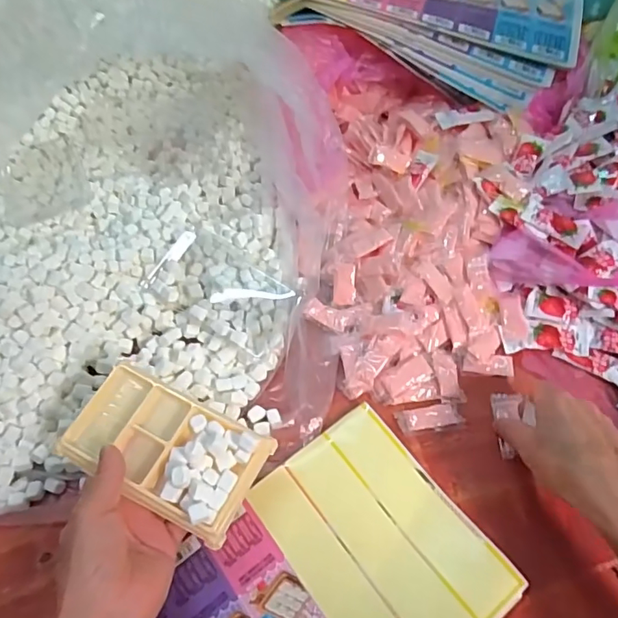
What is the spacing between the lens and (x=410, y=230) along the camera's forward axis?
49.7 cm

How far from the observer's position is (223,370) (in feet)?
1.47

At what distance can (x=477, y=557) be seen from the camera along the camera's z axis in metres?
0.36

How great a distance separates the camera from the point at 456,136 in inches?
21.08

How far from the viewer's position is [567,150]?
19.84 inches

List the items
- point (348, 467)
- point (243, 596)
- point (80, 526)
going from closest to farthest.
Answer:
point (80, 526)
point (243, 596)
point (348, 467)

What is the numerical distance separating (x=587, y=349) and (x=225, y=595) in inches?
13.95

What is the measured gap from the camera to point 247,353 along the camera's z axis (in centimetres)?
44.8

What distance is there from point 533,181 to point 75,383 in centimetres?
46.0

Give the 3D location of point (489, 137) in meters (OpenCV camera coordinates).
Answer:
(0.188, -0.179, 0.535)

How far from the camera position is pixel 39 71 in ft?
1.97

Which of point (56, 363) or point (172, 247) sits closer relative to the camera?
point (56, 363)

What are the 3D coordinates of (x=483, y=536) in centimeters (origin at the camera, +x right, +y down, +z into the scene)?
(12.6, 16.5, 37.1)

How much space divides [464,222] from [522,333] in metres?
0.12

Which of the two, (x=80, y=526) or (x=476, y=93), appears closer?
(x=80, y=526)

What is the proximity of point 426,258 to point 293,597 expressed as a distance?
305mm

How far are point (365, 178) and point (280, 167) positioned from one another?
9.0cm

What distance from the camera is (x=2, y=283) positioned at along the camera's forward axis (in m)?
0.44

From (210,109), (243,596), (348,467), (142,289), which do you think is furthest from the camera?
(210,109)

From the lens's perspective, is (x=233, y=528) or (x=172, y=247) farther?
(x=172, y=247)

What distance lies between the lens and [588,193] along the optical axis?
1.549 feet

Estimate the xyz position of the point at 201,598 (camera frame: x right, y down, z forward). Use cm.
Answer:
(-7.5, 20.4, 36.0)

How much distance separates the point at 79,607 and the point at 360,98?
1.858 ft
